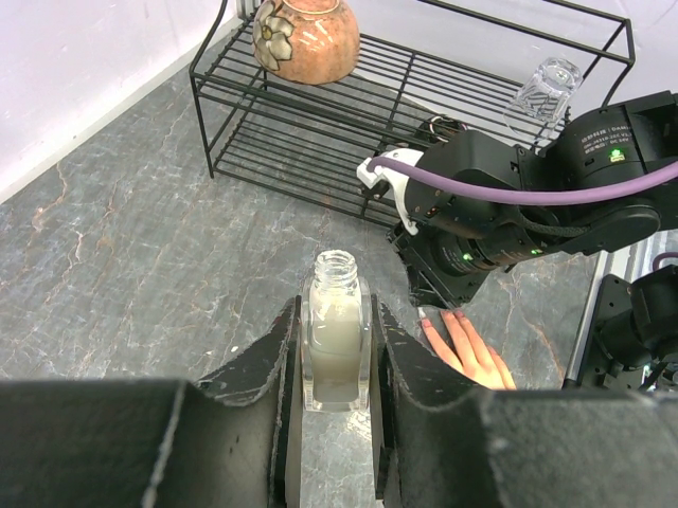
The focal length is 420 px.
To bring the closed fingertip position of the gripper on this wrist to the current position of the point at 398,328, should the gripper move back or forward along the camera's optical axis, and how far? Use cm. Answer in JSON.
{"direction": "back", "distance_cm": 2.3}

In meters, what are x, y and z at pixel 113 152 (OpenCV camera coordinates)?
(-0.321, -0.142, 0.572)

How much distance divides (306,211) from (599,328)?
41.0 centimetres

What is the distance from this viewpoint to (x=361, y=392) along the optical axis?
0.125m

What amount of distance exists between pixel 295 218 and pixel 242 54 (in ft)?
1.161

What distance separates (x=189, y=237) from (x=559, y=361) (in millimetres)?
488

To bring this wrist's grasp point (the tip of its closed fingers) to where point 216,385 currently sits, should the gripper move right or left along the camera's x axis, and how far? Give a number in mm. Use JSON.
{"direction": "left", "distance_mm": 22}

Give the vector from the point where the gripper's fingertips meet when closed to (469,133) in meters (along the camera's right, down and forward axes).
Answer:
(0.083, -0.098, 0.122)

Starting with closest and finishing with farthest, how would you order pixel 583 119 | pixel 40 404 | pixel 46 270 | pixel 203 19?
pixel 40 404 < pixel 583 119 < pixel 46 270 < pixel 203 19

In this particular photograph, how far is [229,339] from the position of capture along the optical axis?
46.9cm

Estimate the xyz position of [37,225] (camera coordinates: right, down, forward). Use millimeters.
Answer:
(-377, -36, 504)

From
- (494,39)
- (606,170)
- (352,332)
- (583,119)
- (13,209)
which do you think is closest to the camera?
(352,332)

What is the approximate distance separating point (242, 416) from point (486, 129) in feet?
2.254

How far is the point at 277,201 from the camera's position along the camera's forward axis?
1.863 feet

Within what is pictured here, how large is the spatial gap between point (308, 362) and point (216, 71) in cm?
68.6

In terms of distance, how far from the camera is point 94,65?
0.569 m

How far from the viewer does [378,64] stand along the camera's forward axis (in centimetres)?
72.0

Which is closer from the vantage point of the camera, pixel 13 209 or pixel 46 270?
pixel 46 270

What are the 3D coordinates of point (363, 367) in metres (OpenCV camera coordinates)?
(0.006, 0.033, 0.122)

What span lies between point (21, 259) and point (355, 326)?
1.726 feet

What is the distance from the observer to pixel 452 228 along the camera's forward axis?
29.9cm

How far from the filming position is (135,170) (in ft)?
1.844

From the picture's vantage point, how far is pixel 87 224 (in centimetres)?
51.4

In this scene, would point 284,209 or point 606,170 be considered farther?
point 284,209

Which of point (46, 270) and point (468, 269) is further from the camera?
point (46, 270)

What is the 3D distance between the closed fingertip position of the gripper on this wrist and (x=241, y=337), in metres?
0.352

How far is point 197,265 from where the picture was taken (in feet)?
1.666
